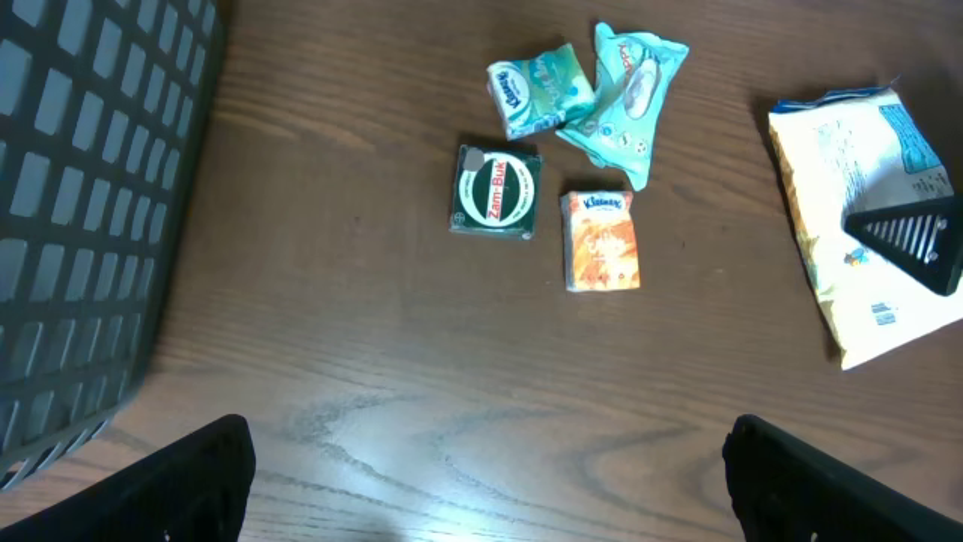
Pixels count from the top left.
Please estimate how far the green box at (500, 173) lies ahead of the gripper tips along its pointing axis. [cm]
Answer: I'd say 28.7 cm.
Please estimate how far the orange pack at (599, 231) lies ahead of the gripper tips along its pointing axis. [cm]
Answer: I'd say 26.3 cm.
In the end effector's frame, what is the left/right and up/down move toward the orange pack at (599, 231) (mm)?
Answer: It's 83 mm right and 58 mm down.
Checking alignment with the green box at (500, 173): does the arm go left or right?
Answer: right
